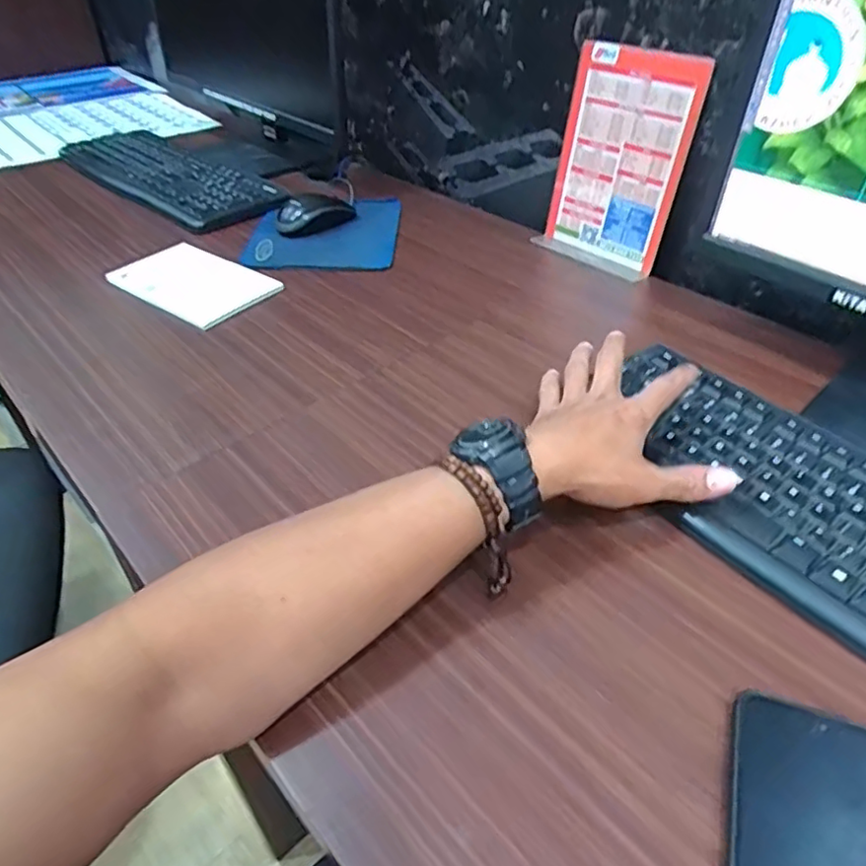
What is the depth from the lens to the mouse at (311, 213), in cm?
77.4
